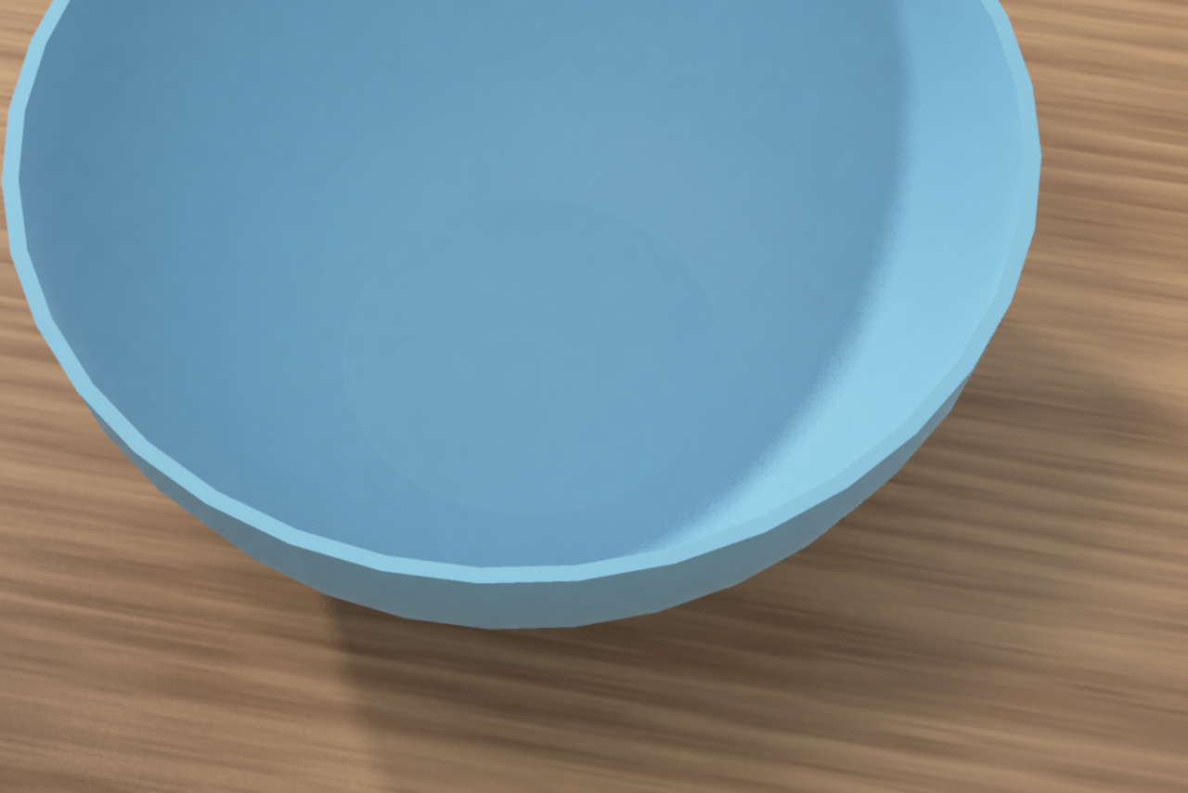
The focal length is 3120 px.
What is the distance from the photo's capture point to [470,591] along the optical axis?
0.52m

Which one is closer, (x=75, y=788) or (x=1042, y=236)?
(x=75, y=788)

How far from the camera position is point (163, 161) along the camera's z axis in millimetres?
619

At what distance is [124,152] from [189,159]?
18 millimetres

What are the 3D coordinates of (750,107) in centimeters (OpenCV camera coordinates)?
(3.2, -6.0, 64.3)

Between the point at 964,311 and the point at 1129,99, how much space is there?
0.368 feet

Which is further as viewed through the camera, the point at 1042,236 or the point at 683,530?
the point at 1042,236

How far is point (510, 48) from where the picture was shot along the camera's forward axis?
0.65 metres

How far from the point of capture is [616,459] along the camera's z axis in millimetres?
617

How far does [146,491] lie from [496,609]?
0.11m

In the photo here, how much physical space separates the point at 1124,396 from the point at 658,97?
114mm

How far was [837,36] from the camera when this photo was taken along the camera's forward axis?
2.058 ft

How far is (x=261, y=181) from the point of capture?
0.64 m

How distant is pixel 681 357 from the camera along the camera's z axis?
63.0 cm

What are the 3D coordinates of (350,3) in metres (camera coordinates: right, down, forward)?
(-0.050, -0.081, 0.642)

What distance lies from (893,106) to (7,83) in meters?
0.20

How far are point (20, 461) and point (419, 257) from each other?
0.09 meters

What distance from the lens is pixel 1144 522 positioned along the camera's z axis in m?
0.61

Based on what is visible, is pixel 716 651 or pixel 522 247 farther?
pixel 522 247

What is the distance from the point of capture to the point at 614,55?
0.65 m

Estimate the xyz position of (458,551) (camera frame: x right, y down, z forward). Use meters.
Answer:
(-0.026, 0.030, 0.602)
